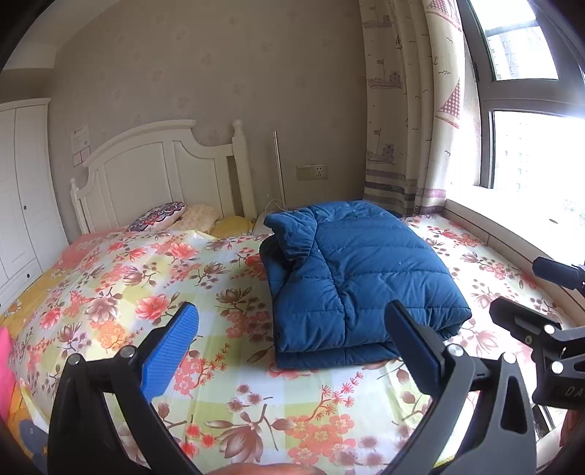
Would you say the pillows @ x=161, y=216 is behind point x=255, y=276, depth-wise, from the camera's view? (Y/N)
Y.
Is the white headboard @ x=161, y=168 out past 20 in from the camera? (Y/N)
Y.
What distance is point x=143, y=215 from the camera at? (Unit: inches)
41.6 in, roughly.
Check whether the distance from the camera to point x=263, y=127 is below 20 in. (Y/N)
N.
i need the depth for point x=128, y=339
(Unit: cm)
Somewhere near 28.1 cm.
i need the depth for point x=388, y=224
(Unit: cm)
About 33.4 cm from the camera.
